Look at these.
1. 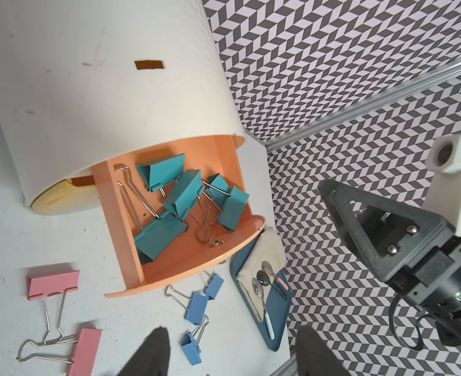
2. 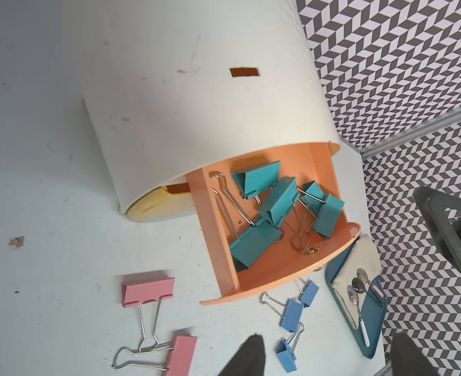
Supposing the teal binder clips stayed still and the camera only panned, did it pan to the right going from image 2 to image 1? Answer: Yes.
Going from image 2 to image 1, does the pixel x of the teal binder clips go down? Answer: Yes.
